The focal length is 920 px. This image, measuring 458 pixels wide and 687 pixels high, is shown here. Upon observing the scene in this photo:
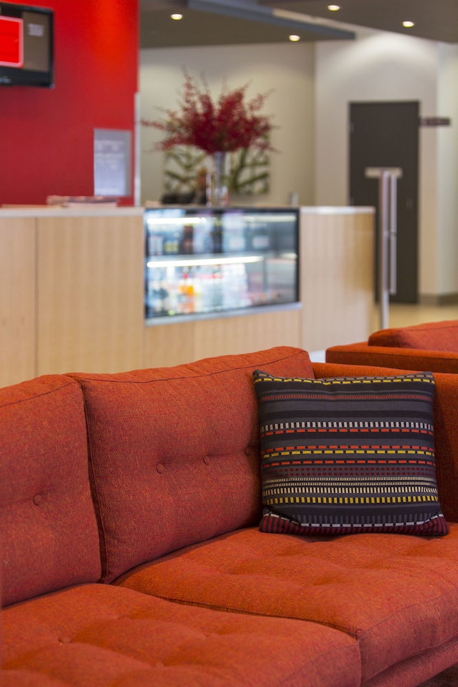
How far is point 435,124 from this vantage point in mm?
10812

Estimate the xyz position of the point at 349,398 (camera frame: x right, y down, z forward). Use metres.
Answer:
(0.34, 0.15, 2.60)

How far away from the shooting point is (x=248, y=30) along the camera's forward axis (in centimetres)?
981

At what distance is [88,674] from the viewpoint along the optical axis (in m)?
1.59

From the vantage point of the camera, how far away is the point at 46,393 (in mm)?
2113

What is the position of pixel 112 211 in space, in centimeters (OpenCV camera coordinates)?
(-67, -76, 527)

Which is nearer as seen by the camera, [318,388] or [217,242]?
[318,388]

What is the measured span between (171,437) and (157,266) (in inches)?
135

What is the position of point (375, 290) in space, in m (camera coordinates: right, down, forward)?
(1.91, -0.69, 11.90)

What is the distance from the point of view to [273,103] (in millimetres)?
11742

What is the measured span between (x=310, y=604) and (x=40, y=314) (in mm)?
3290

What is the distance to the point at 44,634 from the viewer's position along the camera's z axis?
5.82ft

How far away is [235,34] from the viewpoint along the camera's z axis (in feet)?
33.0

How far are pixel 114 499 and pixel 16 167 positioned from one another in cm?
457

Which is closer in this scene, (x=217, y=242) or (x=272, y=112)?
(x=217, y=242)

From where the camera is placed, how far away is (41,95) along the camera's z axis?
636cm

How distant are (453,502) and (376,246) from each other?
4.88 m

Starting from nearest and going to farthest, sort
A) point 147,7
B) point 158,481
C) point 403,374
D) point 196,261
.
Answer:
point 158,481, point 403,374, point 196,261, point 147,7

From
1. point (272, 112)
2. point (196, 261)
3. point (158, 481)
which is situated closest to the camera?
point (158, 481)

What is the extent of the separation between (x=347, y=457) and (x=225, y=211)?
12.2 ft

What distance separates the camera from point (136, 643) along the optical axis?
5.71 feet

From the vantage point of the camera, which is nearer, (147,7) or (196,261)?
(196,261)

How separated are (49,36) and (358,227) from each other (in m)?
2.69
